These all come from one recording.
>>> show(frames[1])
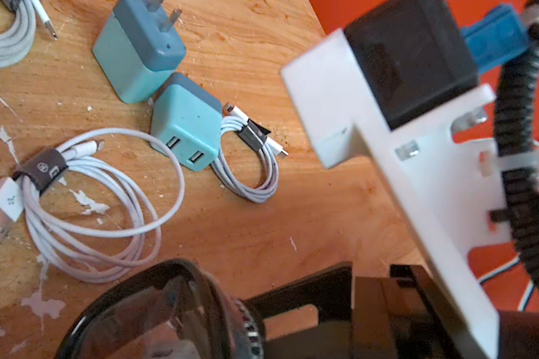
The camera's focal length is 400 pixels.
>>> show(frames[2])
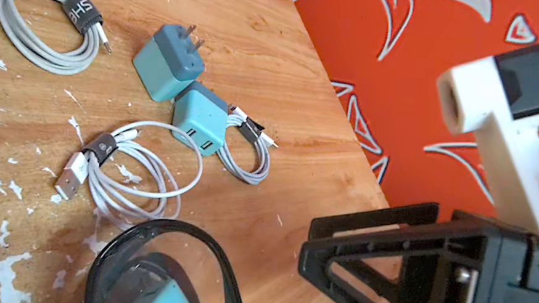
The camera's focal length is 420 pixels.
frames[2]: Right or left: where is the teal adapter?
Left.
